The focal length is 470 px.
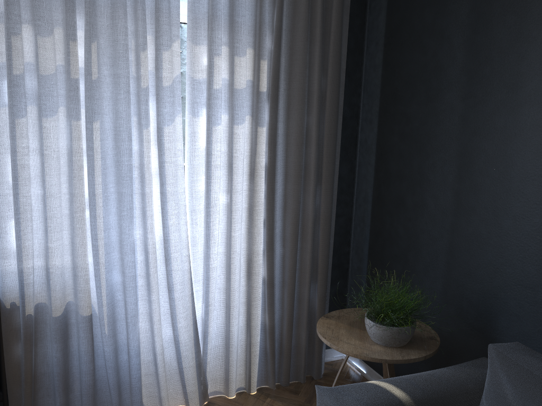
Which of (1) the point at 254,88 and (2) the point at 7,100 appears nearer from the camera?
(2) the point at 7,100

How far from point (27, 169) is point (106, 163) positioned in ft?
1.12

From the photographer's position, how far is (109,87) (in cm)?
224

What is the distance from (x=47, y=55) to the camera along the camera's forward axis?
208cm

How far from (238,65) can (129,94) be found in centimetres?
58

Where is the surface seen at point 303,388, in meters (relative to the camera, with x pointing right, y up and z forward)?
(0.20, -1.10, 2.89)

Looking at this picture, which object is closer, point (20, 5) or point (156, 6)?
point (20, 5)

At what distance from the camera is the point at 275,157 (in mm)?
2606

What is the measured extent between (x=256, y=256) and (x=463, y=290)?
43.3 inches

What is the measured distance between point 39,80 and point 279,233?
4.76 ft

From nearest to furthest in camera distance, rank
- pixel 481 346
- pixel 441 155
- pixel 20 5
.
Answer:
pixel 20 5
pixel 481 346
pixel 441 155

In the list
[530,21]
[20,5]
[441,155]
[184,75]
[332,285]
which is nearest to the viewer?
[530,21]

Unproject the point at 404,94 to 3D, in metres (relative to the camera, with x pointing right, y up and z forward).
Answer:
(0.75, 0.65, 2.64)

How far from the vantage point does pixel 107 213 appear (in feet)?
7.59

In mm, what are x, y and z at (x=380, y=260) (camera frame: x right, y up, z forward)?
(676, -307, 2890)

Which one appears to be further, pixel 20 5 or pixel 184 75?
pixel 184 75

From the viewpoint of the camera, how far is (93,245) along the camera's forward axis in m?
2.29

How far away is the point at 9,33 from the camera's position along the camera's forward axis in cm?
201

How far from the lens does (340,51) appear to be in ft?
8.75

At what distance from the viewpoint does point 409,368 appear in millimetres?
2676

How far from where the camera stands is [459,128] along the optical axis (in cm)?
228

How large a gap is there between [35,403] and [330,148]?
2.07 metres

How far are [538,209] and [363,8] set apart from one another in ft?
5.50
